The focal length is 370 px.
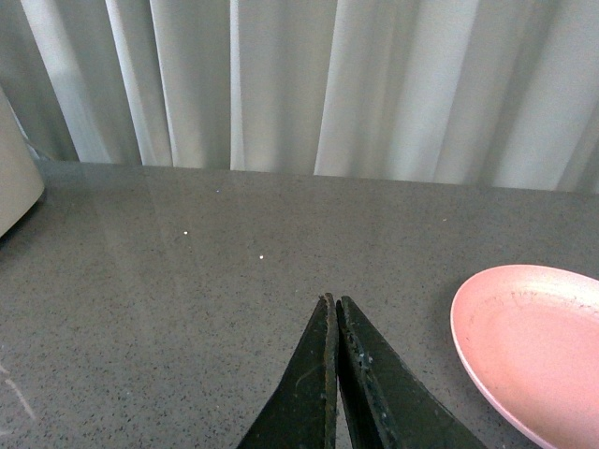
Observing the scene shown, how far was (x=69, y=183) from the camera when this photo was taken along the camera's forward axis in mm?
660

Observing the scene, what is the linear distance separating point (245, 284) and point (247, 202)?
7.80 inches

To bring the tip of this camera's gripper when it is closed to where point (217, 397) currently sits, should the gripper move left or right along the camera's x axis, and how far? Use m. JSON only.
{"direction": "left", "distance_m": 0.079}

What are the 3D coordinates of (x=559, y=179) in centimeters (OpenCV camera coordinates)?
(44.0, -8.6, 62.5)

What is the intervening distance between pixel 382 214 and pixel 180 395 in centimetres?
37.9

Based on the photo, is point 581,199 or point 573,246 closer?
point 573,246

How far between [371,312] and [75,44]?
0.608 m

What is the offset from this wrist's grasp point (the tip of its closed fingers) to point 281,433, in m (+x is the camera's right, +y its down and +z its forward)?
(-0.012, 0.010, -0.044)

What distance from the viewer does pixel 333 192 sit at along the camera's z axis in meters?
0.632

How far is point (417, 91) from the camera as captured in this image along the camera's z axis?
574 millimetres

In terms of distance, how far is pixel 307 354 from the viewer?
0.245 ft

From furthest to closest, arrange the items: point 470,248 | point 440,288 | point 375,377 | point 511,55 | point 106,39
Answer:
point 106,39
point 511,55
point 470,248
point 440,288
point 375,377

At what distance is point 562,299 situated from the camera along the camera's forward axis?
408mm

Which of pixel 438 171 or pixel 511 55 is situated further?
pixel 438 171

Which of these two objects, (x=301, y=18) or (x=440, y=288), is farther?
(x=301, y=18)

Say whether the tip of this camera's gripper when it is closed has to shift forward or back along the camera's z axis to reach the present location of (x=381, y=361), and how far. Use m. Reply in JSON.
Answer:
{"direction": "back", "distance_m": 0.029}

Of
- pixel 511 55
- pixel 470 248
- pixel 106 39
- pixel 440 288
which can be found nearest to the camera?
pixel 440 288

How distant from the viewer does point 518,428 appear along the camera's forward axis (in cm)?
27.8

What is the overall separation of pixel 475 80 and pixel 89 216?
2.034 feet

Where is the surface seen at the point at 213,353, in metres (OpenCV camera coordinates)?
(-0.081, 0.118, 0.358)

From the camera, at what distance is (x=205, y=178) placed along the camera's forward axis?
68.1cm

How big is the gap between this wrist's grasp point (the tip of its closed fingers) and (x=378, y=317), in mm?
311

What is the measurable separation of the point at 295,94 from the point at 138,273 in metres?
0.366

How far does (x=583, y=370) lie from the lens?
13.33 inches

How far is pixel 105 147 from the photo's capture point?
69.8 centimetres

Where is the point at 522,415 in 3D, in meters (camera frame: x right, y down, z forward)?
(0.183, 0.152, 0.302)

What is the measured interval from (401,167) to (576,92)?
26.8cm
